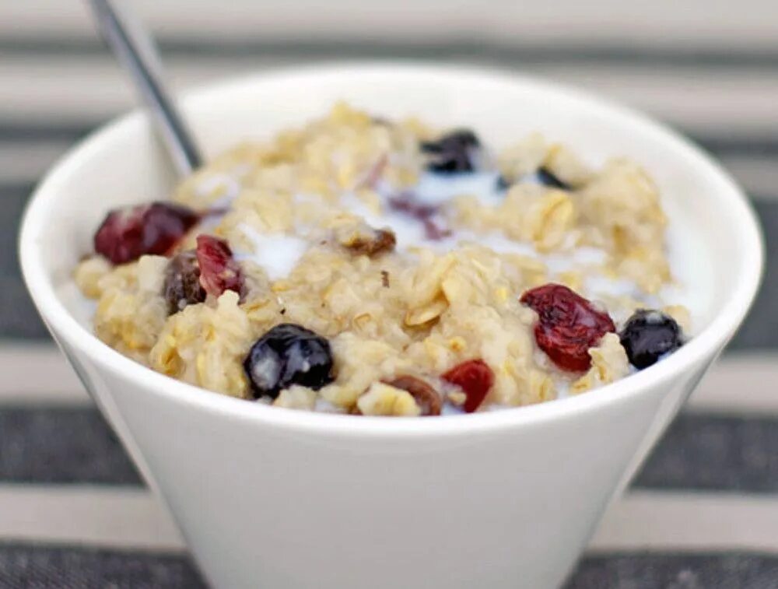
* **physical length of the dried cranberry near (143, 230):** 2 cm
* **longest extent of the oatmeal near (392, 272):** 10 cm
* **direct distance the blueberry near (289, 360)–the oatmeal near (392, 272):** 3 cm
